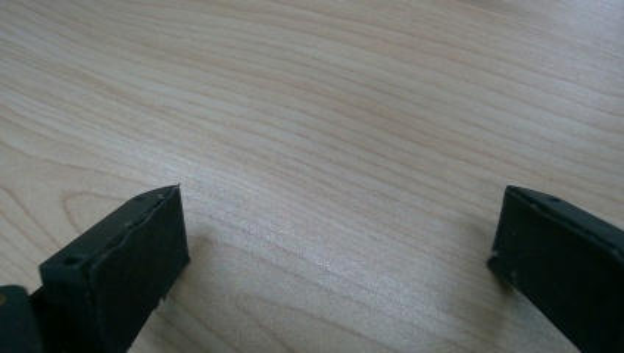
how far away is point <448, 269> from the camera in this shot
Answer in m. about 0.09 meters
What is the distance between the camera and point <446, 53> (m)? about 0.13 meters
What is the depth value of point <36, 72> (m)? about 0.13 meters
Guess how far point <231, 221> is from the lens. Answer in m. about 0.10 meters
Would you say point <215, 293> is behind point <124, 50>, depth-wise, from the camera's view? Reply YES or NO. NO
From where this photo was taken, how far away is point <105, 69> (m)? about 0.13 meters
